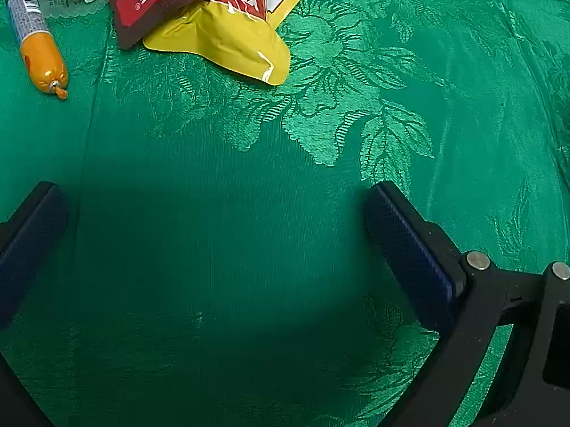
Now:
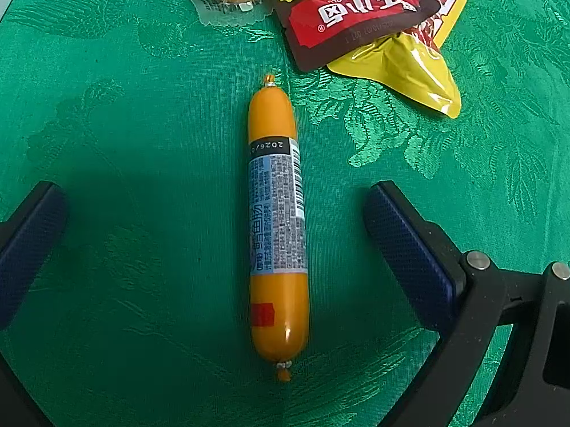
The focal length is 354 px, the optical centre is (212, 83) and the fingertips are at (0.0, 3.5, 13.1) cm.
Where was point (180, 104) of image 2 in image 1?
[18, 89]
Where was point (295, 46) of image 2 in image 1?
[118, 27]
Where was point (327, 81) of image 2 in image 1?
[144, 59]
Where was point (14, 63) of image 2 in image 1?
out of view
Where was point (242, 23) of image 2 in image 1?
[82, 13]
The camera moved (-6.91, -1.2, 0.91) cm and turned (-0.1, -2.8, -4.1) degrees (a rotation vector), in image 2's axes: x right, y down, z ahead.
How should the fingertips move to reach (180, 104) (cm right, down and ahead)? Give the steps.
Same point in image 1: (18, 89)
Lens distortion: too large to triangulate
Depth by eye ≈ 13.7 cm
Right of the camera = (x - centre x) * depth / focal length = (180 - 212) * 13.7 / 354 = -1.2 cm
Down from the camera = (y - centre y) * depth / focal length = (104 - 83) * 13.7 / 354 = 0.8 cm
From the fingertips = (right, down, depth) - fingertips = (-1.2, 0.8, 13.7) - (0.0, 3.5, 13.1) = (-1.2, -2.7, 0.6) cm
Is that point where the fingertips would close? no
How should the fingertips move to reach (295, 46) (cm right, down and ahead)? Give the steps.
Same point in image 1: (118, 27)
Lens distortion: small
Corrected for the turn = (118, 27) rotated by (0.1, 2.8, 4.1) degrees = (140, 21)
Disparity in x = 140 - 295 = -155 px
Pixels from centre = 140 - 212 = -72 px
Depth = (focal length * move right - pixels from centre * move ahead) / disparity = (354 * (-6.91) - (-72) * 0.91) / (-155) = (-2446.14 - (-65.52)) / (-155) = -2380.62 / (-155) = 15.4 cm
Right of the camera = (x - centre x) * depth / focal length = (295 - 212) * 15.4 / 354 = 3.6 cm
Down from the camera = (y - centre y) * depth / focal length = (46 - 83) * 15.4 / 354 = -1.6 cm
From the fingertips = (right, down, depth) - fingertips = (3.6, -1.6, 15.4) - (0.0, 3.5, 13.1) = (3.6, -5.1, 2.3) cm
Is that point where the fingertips would close? no
